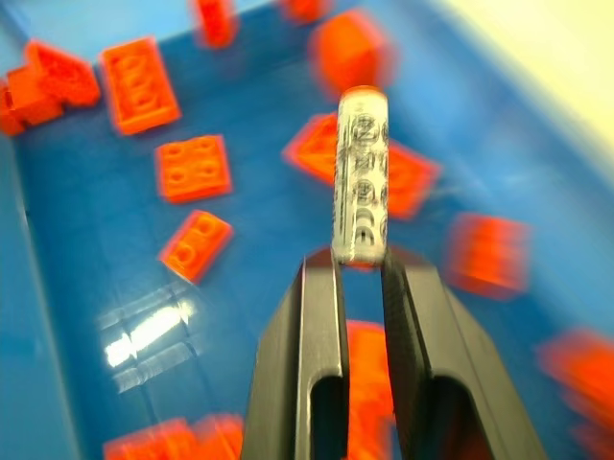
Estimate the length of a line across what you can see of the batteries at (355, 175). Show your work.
True span ≈ 1.5 cm
Edges: (334, 175), (387, 177)
Span in the image = √((387 − 334)² + (177 − 175)²) = 53 px
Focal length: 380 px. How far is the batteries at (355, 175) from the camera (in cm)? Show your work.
Depth = focal length × true span ÷ span in the image = 380 × 1.5 ÷ 53 = 10.8 cm
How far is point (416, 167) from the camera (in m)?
0.19
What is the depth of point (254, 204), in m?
0.19
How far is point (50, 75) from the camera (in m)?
0.20
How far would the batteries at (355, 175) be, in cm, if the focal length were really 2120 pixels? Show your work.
Depth = focal length × true span ÷ span in the image = 2120 × 1.5 ÷ 53 = 60.0 cm
